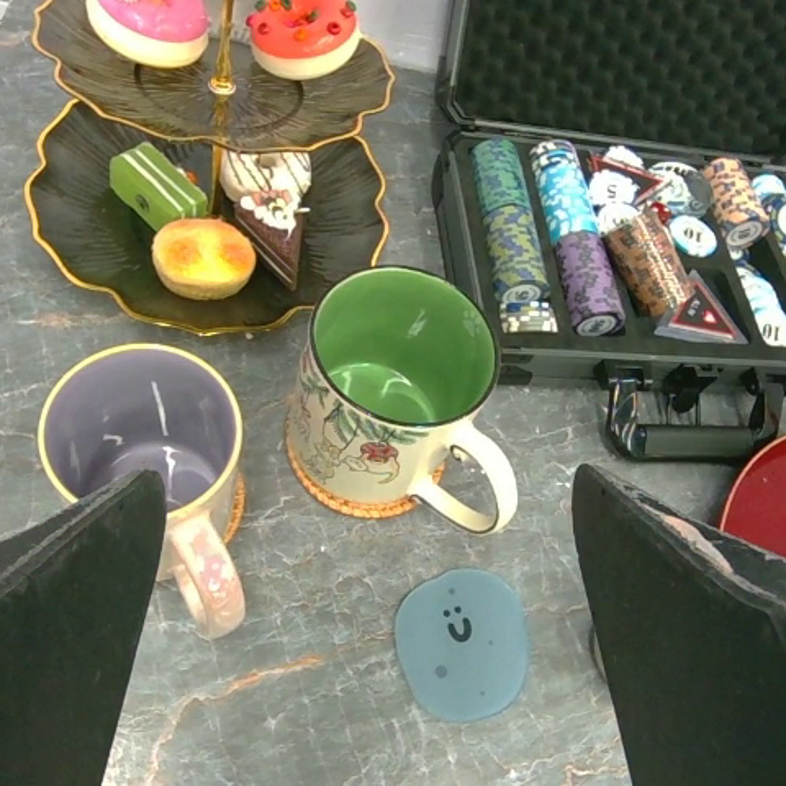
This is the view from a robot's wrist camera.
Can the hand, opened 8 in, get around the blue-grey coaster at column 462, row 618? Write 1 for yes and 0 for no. 1
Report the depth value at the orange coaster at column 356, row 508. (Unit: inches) Maybe 17 in.
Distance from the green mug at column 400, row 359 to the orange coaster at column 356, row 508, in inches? Somewhere around 4 in.
